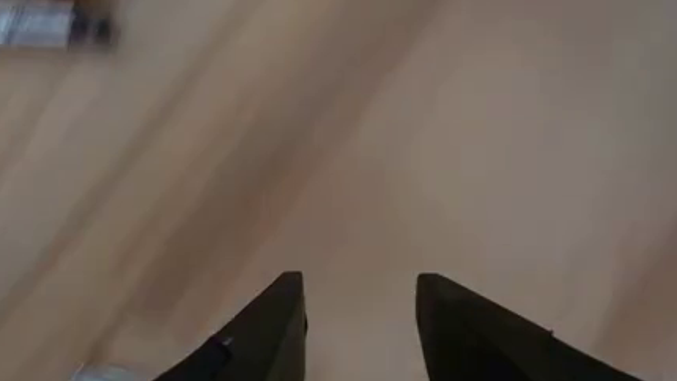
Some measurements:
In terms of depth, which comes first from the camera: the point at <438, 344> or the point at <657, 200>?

point at <438, 344>

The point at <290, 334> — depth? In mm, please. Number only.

79

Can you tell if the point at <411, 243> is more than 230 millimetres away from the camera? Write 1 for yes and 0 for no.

0

